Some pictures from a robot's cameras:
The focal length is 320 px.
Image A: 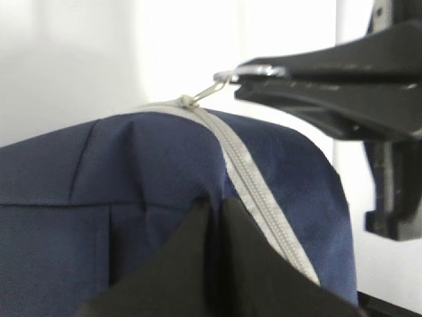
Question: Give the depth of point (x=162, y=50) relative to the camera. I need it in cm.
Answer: 33.0cm

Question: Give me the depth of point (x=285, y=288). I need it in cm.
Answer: 6.5cm

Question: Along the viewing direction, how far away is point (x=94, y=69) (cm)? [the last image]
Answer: 27.6cm

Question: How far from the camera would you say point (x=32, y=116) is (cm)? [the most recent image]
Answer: 24.2cm

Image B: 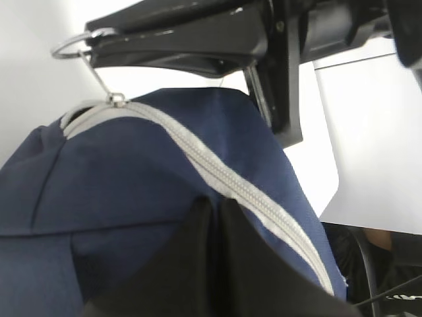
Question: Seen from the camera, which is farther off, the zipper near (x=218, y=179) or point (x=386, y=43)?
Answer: Point (x=386, y=43)

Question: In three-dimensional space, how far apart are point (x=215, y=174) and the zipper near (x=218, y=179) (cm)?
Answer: 0.2cm

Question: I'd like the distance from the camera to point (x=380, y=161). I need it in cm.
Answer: 76.5cm

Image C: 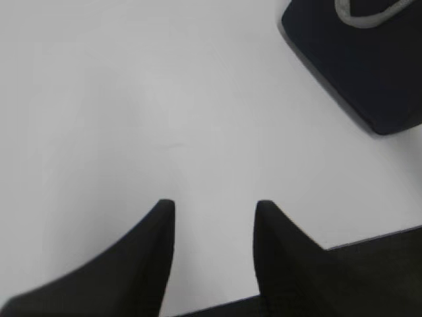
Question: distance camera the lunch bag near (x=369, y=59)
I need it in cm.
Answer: 39.5cm

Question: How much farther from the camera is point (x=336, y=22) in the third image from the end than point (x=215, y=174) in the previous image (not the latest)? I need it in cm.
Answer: 56.7cm

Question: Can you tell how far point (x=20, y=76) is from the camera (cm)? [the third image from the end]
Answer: 23.4cm

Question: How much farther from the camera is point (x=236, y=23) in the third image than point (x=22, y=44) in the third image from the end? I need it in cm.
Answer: 30.0cm

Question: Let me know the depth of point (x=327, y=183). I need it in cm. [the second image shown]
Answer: 72.1cm

